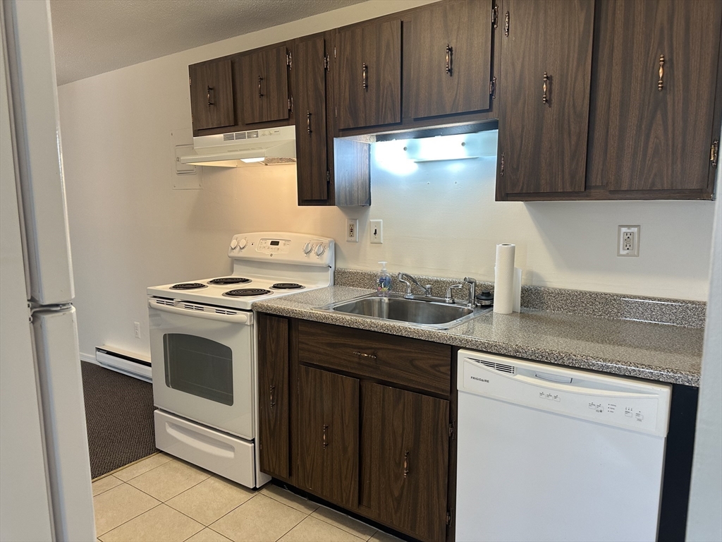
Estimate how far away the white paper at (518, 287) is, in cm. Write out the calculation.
Edge pixels: (518, 267), (516, 312)
Real span ≈ 18.2 cm
Span in pixels = √((518 - 516)² + (312 - 267)²) = 45 px
Focal length ≈ 500 px
Distance from the camera = focal length · real span / span in pixels = 500 · 18.2 / 45 = 202.2 cm
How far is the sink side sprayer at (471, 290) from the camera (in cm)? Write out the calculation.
Edge pixels: (466, 276), (472, 307)
Real span ≈ 13.4 cm
Span in pixels = √((472 - 466)² + (307 - 276)²) = 32 px
Distance from the camera = focal length · real span / span in pixels = 500 · 13.4 / 32 = 209.4 cm
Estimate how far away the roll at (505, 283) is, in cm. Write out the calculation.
Edge pixels: (505, 243), (503, 314)
Real span ≈ 28.8 cm
Span in pixels = √((505 - 503)² + (314 - 243)²) = 71 px
Distance from the camera = focal length · real span / span in pixels = 500 · 28.8 / 71 = 202.8 cm
